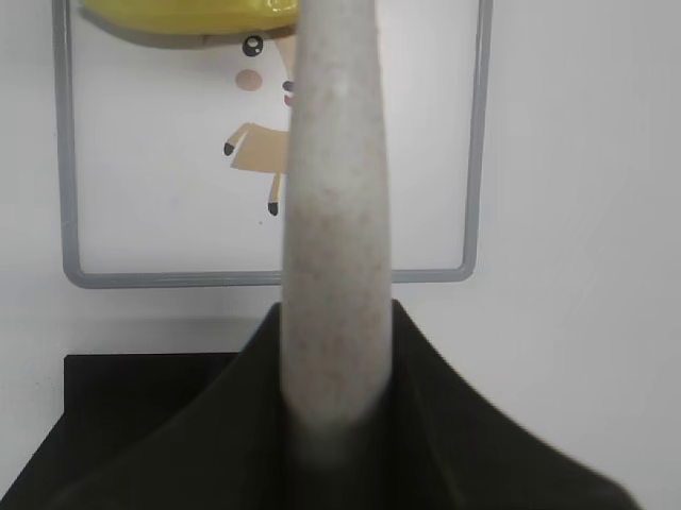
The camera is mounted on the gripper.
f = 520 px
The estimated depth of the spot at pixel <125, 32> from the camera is 10.2in.
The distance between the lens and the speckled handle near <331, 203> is 3.0in.
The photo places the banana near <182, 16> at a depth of 9.3in.
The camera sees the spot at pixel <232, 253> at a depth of 11.1in.
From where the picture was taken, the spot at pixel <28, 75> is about 10.2in away.
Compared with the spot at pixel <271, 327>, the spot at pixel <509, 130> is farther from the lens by 7.6in.
